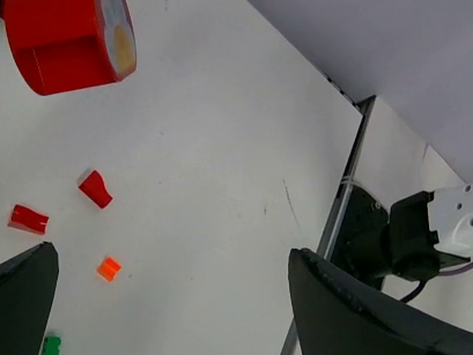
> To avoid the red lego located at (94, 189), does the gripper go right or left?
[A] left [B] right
[B]
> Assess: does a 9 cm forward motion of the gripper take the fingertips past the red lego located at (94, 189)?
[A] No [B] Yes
[A]
